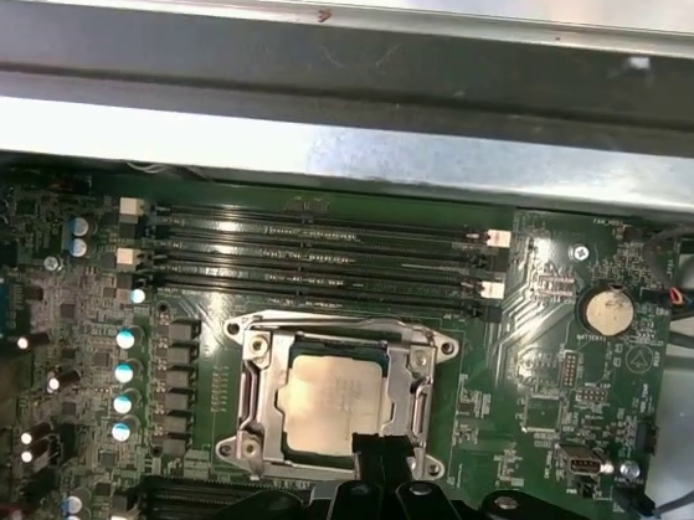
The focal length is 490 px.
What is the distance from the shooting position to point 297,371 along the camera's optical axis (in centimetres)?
21.2

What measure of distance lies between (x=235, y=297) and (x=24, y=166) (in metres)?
0.102

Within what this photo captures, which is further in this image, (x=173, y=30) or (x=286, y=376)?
(x=286, y=376)

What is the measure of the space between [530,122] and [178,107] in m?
0.045

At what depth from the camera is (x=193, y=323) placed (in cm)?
21.7

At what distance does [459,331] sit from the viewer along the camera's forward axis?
8.51 inches

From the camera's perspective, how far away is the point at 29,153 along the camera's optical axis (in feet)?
0.223

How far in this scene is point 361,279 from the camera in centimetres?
21.4

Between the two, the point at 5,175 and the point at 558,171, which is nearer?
the point at 558,171

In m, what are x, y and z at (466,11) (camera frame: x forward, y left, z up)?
(0.230, -0.056, 0.116)

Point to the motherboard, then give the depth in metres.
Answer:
(540, 375), 0.217 metres

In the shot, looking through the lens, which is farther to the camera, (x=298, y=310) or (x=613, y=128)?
(x=298, y=310)

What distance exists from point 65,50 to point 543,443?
0.228 metres

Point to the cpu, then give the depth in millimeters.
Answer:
[334, 396], 211 millimeters

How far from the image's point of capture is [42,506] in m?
0.227

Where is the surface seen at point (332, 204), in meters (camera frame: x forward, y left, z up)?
(0.213, 0.006, 0.024)

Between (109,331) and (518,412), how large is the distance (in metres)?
0.188

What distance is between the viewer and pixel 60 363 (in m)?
0.223

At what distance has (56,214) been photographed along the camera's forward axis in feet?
0.717
